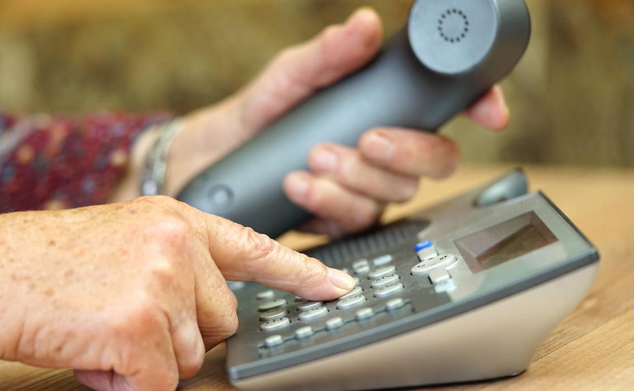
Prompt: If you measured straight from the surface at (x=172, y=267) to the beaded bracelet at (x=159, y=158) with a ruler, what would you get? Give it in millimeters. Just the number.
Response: 396

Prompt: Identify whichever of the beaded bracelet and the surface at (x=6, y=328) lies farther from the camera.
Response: beaded bracelet

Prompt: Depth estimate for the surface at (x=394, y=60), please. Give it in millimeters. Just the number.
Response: 632

